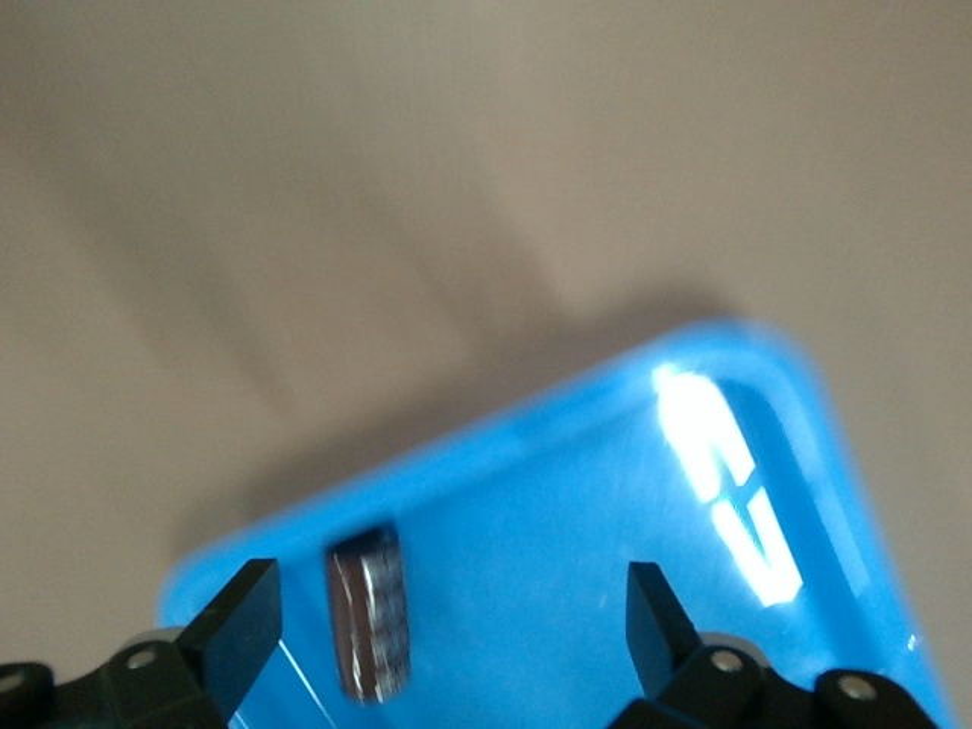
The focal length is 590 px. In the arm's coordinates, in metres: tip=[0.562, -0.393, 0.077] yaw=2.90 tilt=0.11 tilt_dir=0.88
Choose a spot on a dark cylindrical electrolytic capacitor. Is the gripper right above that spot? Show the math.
Dark cylindrical electrolytic capacitor: pixel (368, 612)
Going straight down, the gripper lands at: (473, 492)
Gap right in the image ≈ -0.039 m
Gap up in the image ≈ -0.041 m
Image right, in the arm's axes = (cos(yaw), sin(yaw)) = (cos(2.90), sin(2.90)) = (-0.971, 0.239)
Image up, in the arm's axes = (-sin(yaw), cos(yaw)) = (-0.239, -0.971)
Move = gap right * image right + gap up * image up = -0.039 * (-0.971, 0.239) + (-0.041) * (-0.239, -0.971) = (0.048, 0.030) m
Target = tip + move = (0.562, -0.393) + (0.048, 0.030) = (0.610, -0.363) m
Distance to move = sqrt(0.048^2 + 0.030^2) = 0.057 m
Lined up (within 0.02 m)? 0.057 >= 0.02, so no
